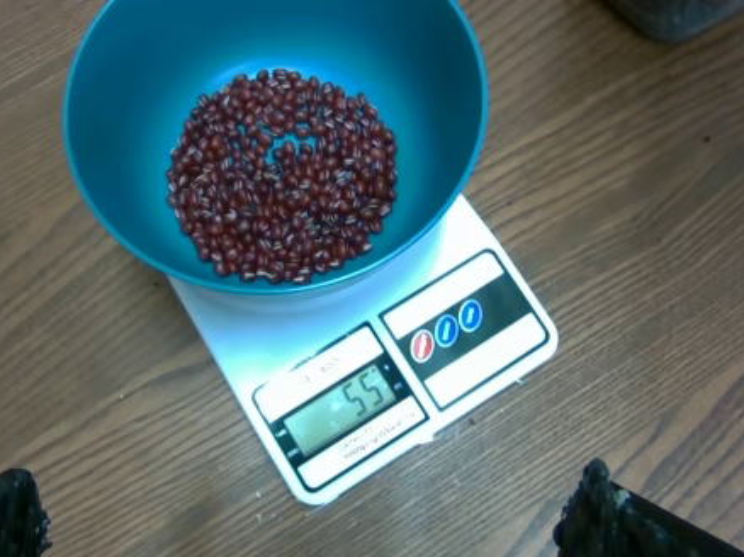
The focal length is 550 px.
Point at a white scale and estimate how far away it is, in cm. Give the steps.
Position in the image: (357, 364)
Endpoints: (236, 398), (500, 246)
Span in the image = √((500 - 236)² + (398 - 246)²) = 305 px
Physical span ≈ 15.2 cm
Distance from the camera = focal length · physical span / span in the image = 550 · 15.2 / 305 = 27.4 cm
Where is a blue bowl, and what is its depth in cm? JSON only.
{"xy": [165, 50], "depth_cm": 25.9}
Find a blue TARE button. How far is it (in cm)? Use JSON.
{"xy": [471, 315], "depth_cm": 27.3}
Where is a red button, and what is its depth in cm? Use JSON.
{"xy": [422, 345], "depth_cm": 27.0}
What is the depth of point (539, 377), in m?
0.282
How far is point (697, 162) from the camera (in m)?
0.311
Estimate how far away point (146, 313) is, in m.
0.300
